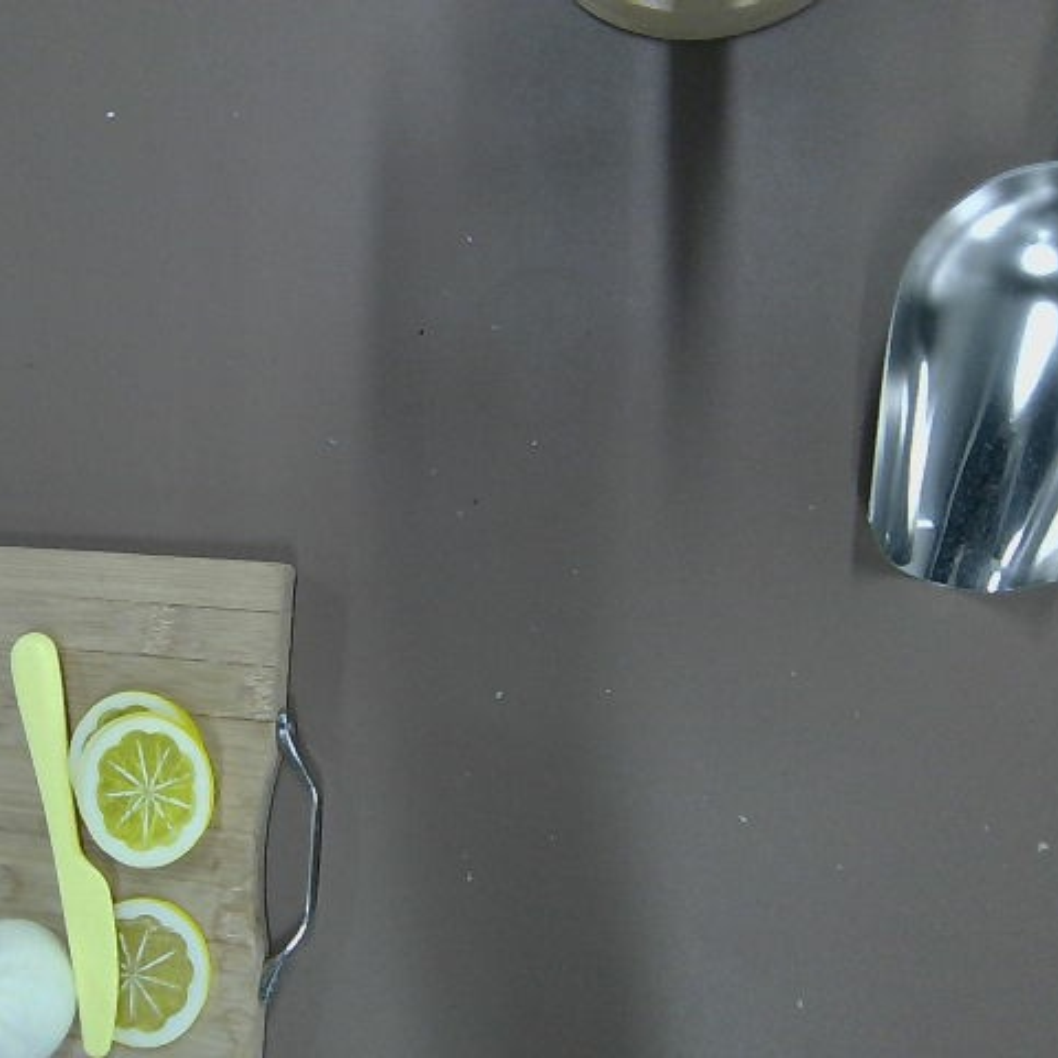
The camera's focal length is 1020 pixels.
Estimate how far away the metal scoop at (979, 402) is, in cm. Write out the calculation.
Physical size ≈ 14.2 cm
Edges: (979, 188), (979, 589)
Apparent size = 589 - 188 = 401 px
Depth = focal length * physical size / apparent size = 1020 * 14.2 / 401 = 36.1 cm
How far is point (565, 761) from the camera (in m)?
0.404
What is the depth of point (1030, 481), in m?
0.357
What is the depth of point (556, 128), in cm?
42.7
